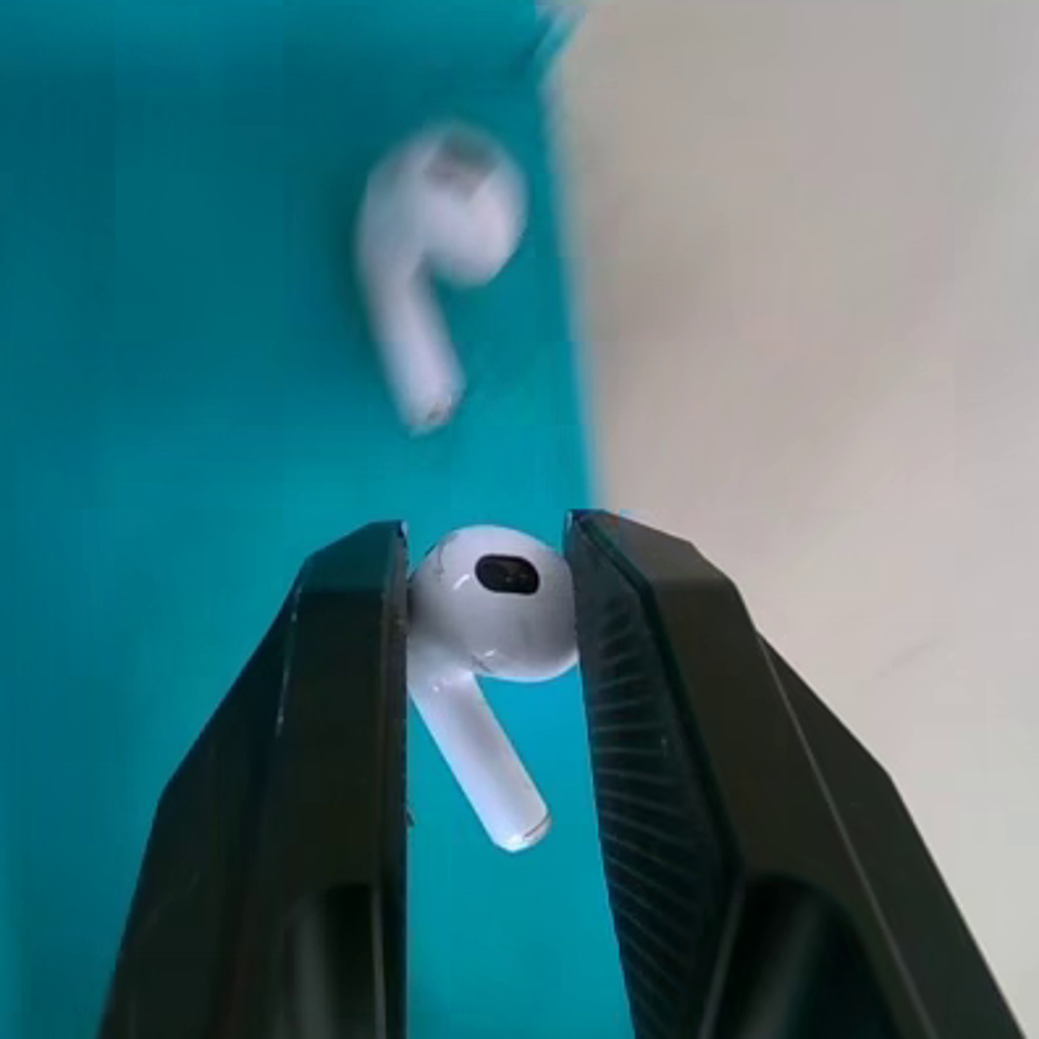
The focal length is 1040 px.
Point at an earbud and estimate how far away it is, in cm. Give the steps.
Pixel: (442, 211)
Opposite edges: (384, 371), (474, 130)
Span in the image = sqrt((474 - 384)^2 + (371 - 130)^2) = 257 px
Actual span ≈ 4.0 cm
Depth = focal length * actual span / span in the image = 1040 * 4.0 / 257 = 16.2 cm
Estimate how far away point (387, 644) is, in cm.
7.2
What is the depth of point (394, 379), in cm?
15.6
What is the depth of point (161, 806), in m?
0.065
